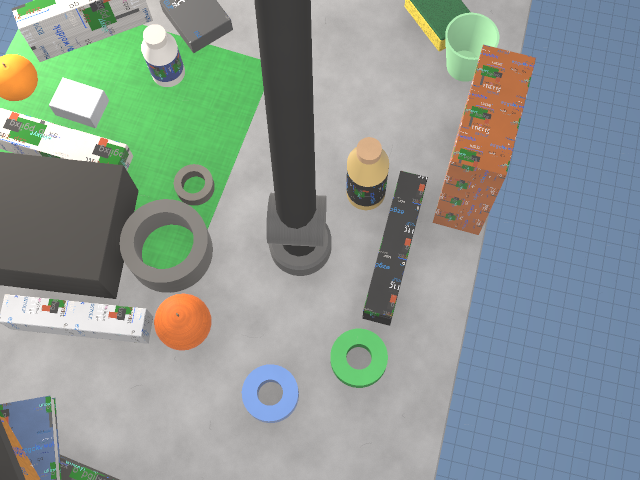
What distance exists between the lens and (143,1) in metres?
1.215

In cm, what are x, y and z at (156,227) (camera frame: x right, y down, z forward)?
(-21.7, -1.7, 115.7)

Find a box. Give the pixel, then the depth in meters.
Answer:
(79, 102), 1.190 meters

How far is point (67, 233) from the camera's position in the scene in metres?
1.070

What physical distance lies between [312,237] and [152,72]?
362mm

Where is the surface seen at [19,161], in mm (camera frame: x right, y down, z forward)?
(-379, -99, 1102)

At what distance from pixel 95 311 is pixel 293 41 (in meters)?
0.498

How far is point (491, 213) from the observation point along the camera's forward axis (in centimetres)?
206.6

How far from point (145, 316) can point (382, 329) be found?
298 mm

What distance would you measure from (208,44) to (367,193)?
0.342 m

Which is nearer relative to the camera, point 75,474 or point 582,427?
point 75,474

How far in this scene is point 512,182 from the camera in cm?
209.0

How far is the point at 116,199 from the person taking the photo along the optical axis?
42.66 inches

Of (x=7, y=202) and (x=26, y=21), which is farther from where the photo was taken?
(x=26, y=21)

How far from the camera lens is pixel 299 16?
72.0 cm

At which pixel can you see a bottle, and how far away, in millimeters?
(162, 56), 1159 millimeters

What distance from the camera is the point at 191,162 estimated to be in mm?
1191

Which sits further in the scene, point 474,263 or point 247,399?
point 474,263

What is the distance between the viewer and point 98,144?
3.805 ft
